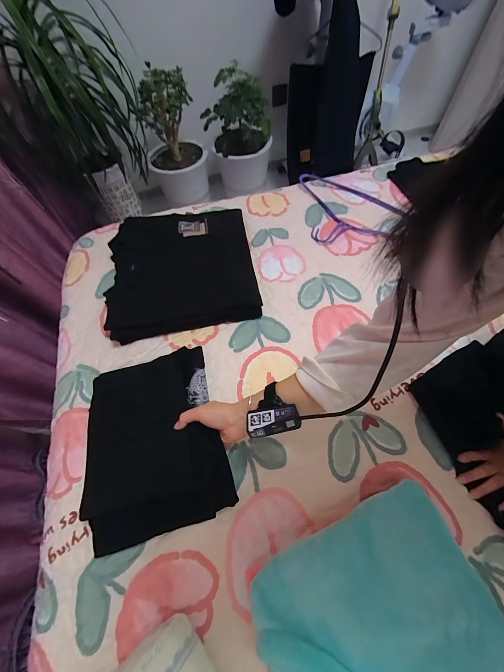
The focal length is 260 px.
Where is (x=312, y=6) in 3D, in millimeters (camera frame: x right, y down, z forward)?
(294, -1605, 1270)

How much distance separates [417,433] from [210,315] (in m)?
0.448

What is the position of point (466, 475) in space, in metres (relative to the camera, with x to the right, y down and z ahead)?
(0.363, 0.237, 0.442)

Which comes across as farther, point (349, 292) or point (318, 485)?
point (349, 292)

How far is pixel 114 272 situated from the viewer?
0.643m

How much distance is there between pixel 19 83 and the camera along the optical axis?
0.929 meters

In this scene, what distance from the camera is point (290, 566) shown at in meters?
0.334

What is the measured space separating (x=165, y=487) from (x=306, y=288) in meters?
0.486

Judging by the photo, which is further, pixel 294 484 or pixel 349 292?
pixel 349 292

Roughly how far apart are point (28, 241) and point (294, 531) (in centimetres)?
139.2

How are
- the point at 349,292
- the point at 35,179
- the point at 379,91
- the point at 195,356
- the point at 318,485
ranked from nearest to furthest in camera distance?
1. the point at 318,485
2. the point at 195,356
3. the point at 349,292
4. the point at 35,179
5. the point at 379,91

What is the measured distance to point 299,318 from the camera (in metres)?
0.581

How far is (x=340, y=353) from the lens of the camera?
1.118 ft

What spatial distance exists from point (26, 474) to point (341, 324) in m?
1.046

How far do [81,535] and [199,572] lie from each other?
0.195 meters

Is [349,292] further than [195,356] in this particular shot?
Yes

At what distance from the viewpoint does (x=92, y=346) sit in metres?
0.563

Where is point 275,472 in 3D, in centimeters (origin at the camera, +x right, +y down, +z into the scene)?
(3.9, 22.6, 43.4)

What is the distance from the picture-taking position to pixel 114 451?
41.3 centimetres

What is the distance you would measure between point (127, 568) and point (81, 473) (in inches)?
6.73

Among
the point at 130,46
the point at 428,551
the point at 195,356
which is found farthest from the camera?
the point at 130,46

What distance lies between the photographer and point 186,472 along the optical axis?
16.46 inches

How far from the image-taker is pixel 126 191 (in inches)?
48.22
